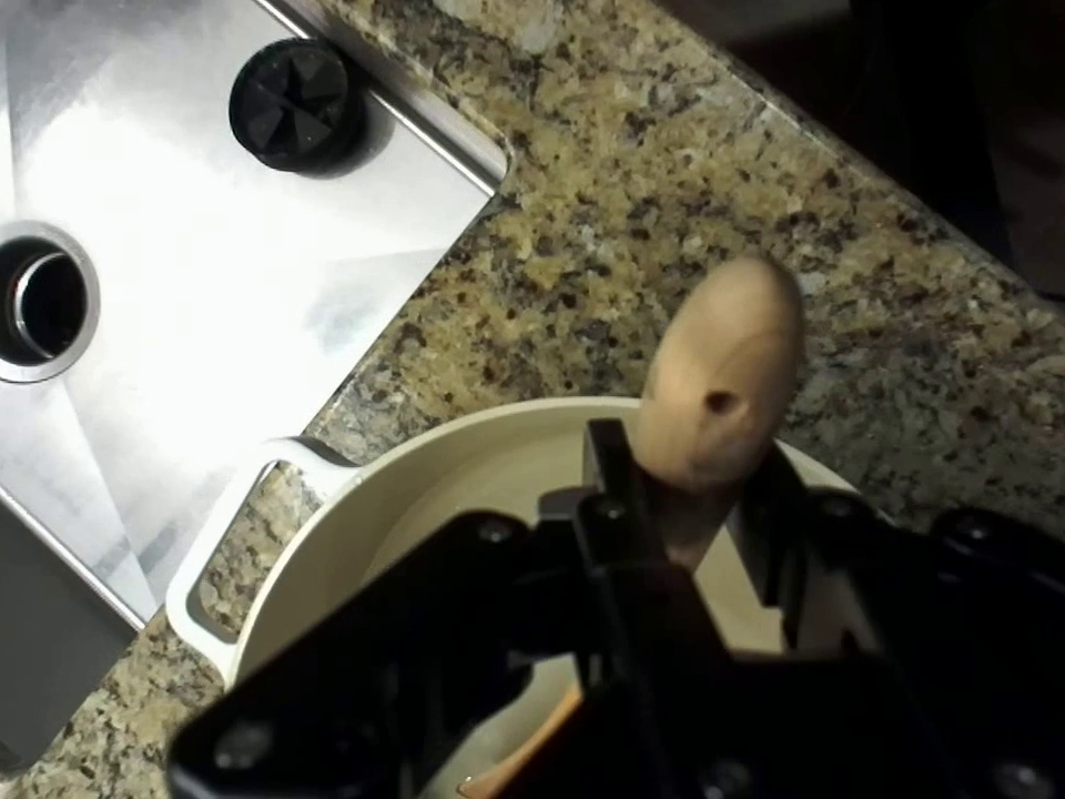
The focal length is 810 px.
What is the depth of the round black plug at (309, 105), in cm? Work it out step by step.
Real size: about 8.7 cm
Edges: (229, 105), (365, 105)
Apparent size = 365 - 229 = 136 px
Distance = focal length * real size / apparent size = 810 * 8.7 / 136 = 51.8 cm
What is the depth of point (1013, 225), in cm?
111.6
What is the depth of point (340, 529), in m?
0.276
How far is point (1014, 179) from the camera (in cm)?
111.5
